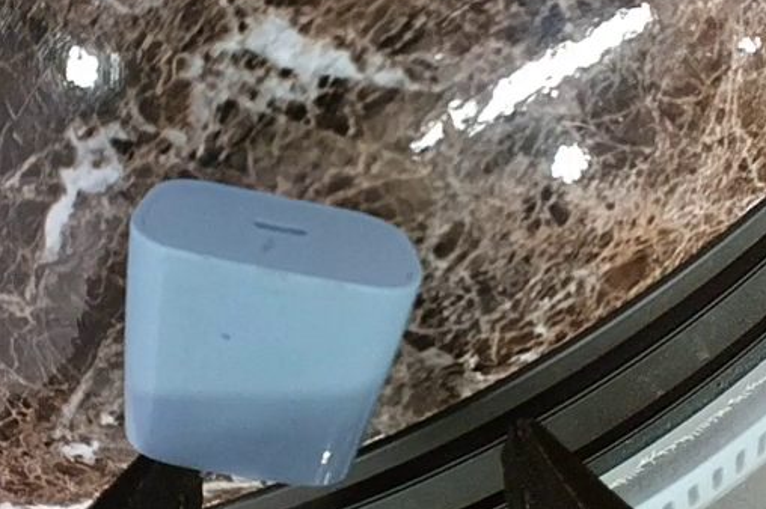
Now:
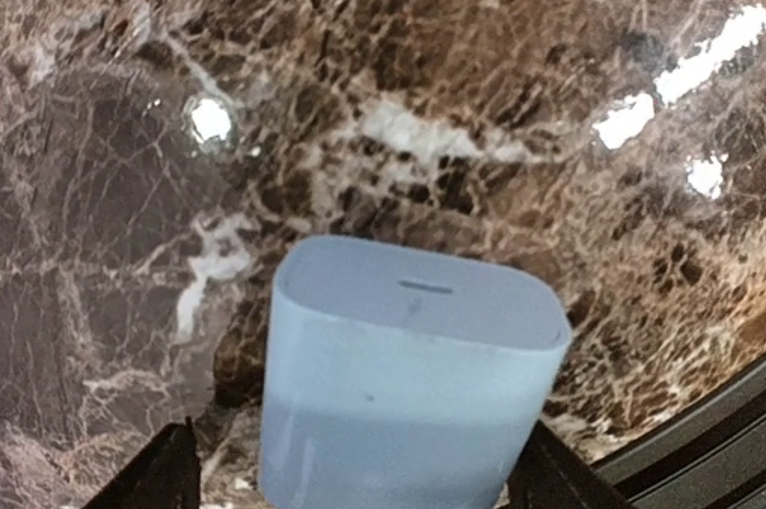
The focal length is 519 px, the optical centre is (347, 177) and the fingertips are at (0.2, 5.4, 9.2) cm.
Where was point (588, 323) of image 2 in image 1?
[457, 254]
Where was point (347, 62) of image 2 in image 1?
out of view
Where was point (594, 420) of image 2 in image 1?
[461, 356]
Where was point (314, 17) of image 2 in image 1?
out of view
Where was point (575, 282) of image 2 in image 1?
[445, 212]
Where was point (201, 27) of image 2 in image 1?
out of view
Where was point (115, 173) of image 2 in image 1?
out of view
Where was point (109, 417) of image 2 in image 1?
out of view
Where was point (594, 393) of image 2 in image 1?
[462, 328]
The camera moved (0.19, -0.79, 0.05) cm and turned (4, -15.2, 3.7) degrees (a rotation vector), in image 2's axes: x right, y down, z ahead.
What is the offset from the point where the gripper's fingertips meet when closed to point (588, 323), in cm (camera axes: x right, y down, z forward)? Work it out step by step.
Same point in image 1: (457, 254)
Lens distortion: too large to triangulate
Depth by eye ~ 8.5 cm
Right of the camera ~ 4.4 cm
Down from the camera ~ 2.7 cm
From the fingertips = (right, down, depth) - fingertips = (4.4, 2.7, 8.5) - (0.2, 5.4, 9.2) = (4.2, -2.7, -0.7) cm
Between the fingers? no
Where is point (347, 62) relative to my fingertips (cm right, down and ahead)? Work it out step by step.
Same point in image 1: out of view, so can't triangulate
Depth by eye ~ 8.1 cm
Right of the camera = (x - centre x) * depth / focal length = (347 - 347) * 8.1 / 519 = 0.0 cm
Down from the camera = (y - centre y) * depth / focal length = (62 - 177) * 8.1 / 519 = -1.8 cm
From the fingertips = (right, down, depth) - fingertips = (0.0, -1.8, 8.1) - (0.2, 5.4, 9.2) = (-0.2, -7.2, -1.1) cm
Between the fingers? no
